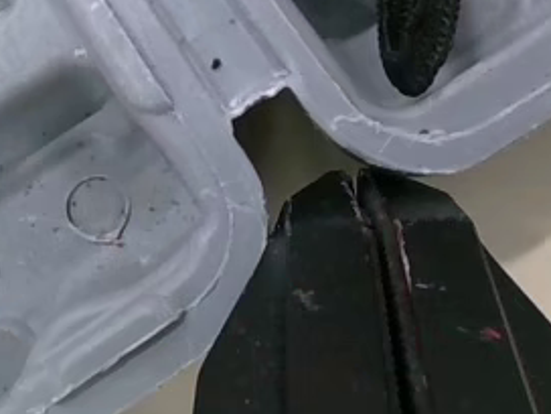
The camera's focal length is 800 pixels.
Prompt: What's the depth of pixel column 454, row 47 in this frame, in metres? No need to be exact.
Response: 0.10 m.

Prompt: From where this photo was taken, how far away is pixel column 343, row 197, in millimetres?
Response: 90 mm.

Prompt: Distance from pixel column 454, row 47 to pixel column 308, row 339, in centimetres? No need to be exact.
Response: 5 cm.

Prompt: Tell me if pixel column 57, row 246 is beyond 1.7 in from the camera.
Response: Yep.

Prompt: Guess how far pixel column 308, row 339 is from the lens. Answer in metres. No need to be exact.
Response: 0.07 m.

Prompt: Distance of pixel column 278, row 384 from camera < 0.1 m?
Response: Yep.

